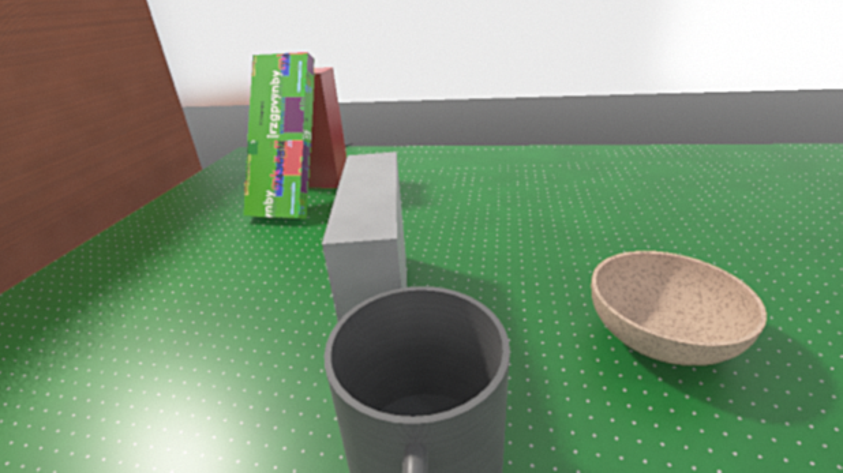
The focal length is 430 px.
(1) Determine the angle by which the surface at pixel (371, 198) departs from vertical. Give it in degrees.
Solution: 90
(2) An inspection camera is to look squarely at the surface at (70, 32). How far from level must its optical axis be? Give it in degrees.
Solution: 0
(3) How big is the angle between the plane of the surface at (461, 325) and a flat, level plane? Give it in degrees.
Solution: 90
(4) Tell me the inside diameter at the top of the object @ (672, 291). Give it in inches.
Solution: 4.0
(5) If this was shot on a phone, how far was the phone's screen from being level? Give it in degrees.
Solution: 60
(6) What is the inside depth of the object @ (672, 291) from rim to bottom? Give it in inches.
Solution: 1.5
